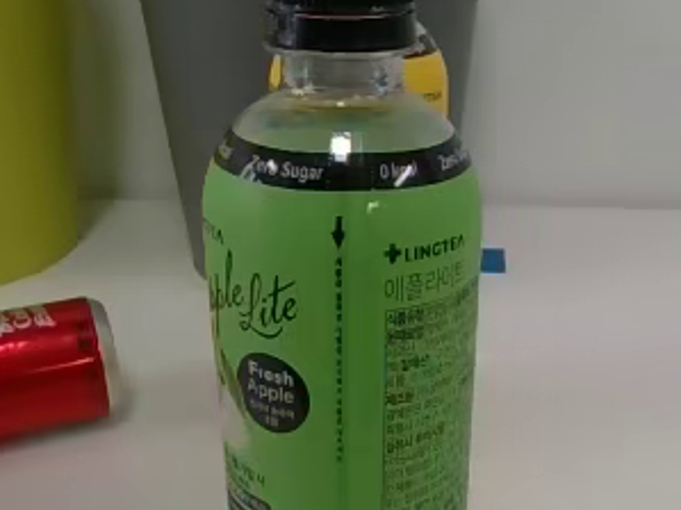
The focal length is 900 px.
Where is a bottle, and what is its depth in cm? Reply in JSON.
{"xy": [340, 237], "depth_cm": 17.3}
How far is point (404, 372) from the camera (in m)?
0.188
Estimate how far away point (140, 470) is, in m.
0.359
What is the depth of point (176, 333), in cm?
46.3
